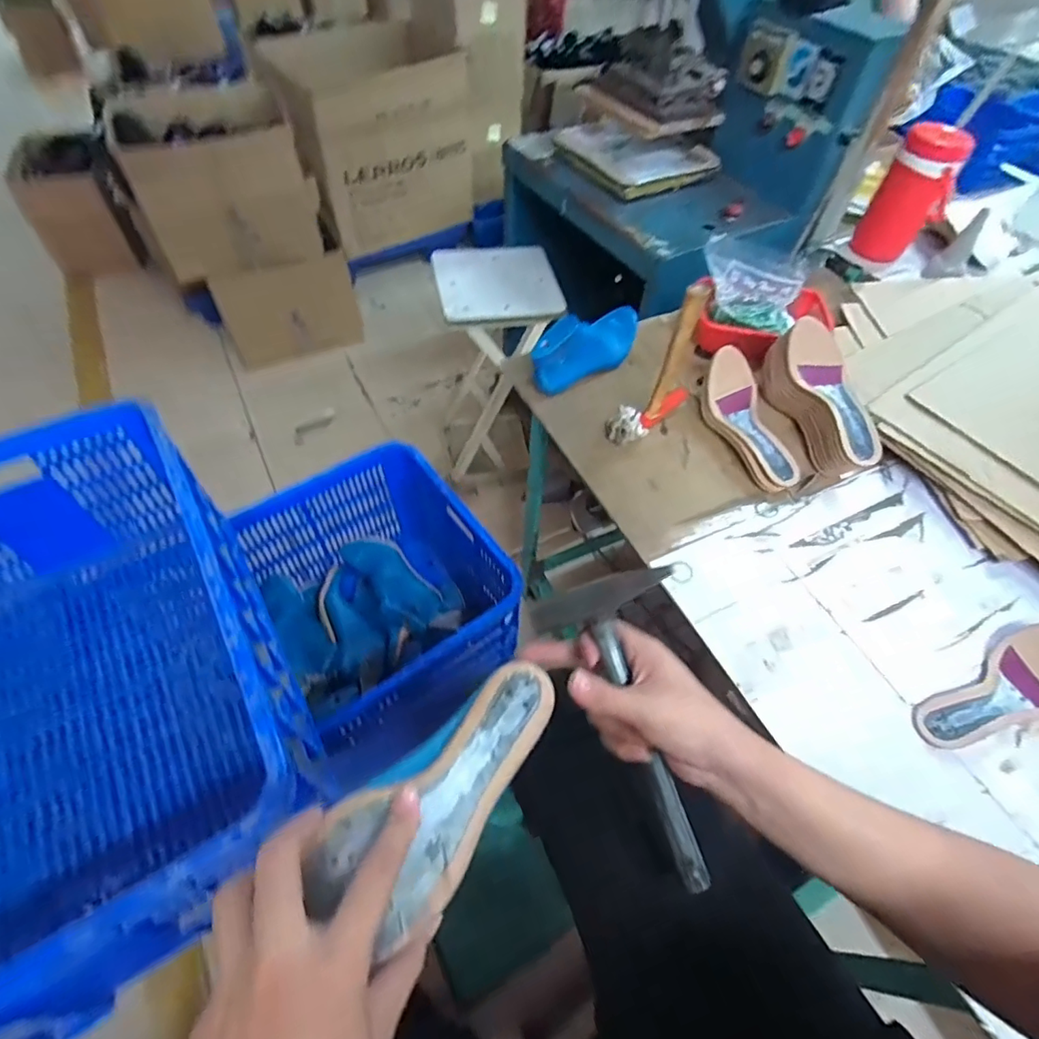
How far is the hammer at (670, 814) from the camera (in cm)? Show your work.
Edges: (646, 569), (687, 891)
Actual size parallel to the image plane ≈ 24.6 cm
Size in the image = sqrt((687 - 646)^2 + (891 - 569)^2) = 325 px
Focal length ≈ 540 px
Depth = focal length * actual size / size in the image = 540 * 24.6 / 325 = 40.9 cm
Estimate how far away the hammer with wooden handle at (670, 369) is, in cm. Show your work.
Edges: (712, 284), (615, 444)
Actual size parallel to the image plane ≈ 26.1 cm
Size in the image = sqrt((712 - 615)^2 + (444 - 284)^2) = 187 px
Depth = focal length * actual size / size in the image = 540 * 26.1 / 187 = 75.4 cm
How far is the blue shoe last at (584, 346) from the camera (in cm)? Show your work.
Edges: (532, 369), (638, 321)
Actual size parallel to the image plane ≈ 18.7 cm
Size in the image = sqrt((638 - 532)^2 + (369 - 321)^2) = 116 px
Depth = focal length * actual size / size in the image = 540 * 18.7 / 116 = 87.1 cm
